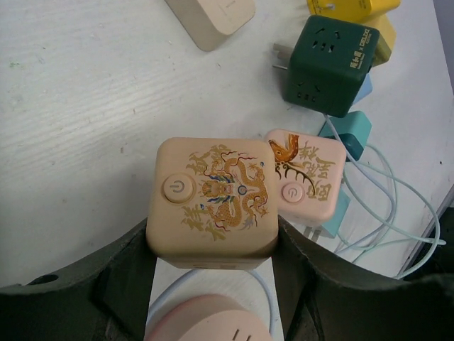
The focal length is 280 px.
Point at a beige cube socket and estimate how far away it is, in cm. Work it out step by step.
Position in the image: (213, 216)
Edge pixels: (151, 202), (277, 205)
Size in pixels = sqrt((277 - 151)**2 + (205 - 202)**2) = 126 px
Actual size ~ 5.2 cm
Depth = focal length * actual size / size in pixels = 280 * 5.2 / 126 = 11.6 cm
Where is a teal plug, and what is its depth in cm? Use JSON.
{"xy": [353, 128], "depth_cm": 25.2}
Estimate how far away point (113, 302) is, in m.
0.08
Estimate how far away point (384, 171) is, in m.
0.35
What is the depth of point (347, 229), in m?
0.31
